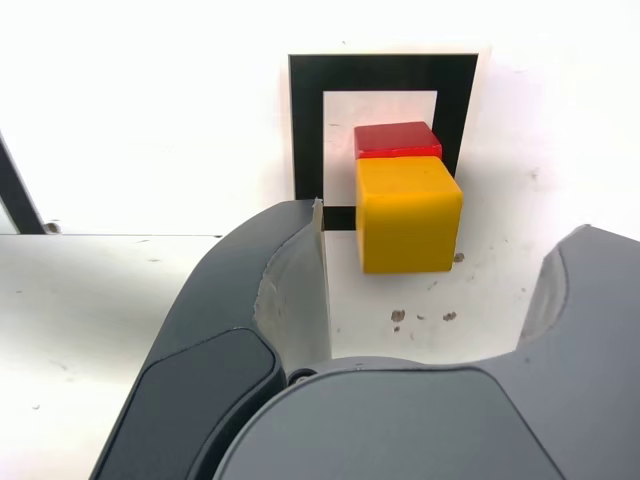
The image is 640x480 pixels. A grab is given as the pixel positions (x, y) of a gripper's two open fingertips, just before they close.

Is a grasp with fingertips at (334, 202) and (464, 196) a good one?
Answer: Yes

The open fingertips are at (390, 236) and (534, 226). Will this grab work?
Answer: No

